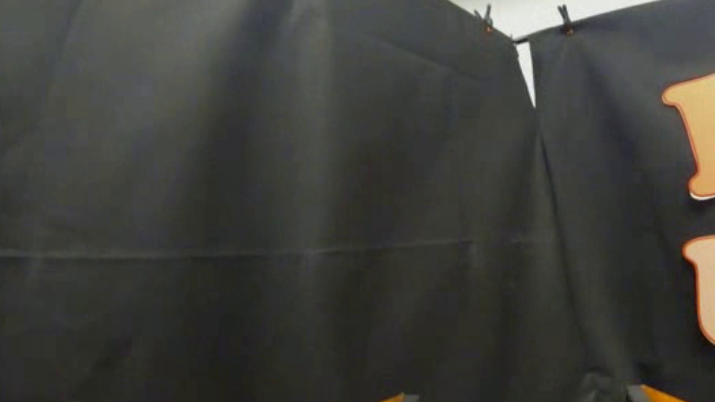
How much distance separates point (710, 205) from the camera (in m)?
0.648

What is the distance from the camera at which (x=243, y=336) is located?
446 mm

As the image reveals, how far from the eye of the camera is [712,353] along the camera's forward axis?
62.0 centimetres

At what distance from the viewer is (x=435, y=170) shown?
2.277 feet

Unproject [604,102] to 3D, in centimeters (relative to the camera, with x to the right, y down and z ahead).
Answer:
(55.6, -26.9, 86.2)

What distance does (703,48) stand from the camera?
658 millimetres

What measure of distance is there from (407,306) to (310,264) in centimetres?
16.7

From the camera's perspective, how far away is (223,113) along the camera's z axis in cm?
47.3

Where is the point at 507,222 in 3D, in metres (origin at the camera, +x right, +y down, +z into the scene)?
(0.288, 0.047, 0.799)

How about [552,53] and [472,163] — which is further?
[552,53]

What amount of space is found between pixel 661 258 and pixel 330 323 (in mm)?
701

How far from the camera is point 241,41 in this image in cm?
49.4

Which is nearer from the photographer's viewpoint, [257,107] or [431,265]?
[257,107]

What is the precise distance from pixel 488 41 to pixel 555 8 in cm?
28.5

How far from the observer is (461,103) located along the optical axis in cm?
77.9

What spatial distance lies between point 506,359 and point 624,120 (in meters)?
0.648

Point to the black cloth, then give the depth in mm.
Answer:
(199, 223), 441 mm

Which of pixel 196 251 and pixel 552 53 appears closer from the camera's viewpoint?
pixel 196 251
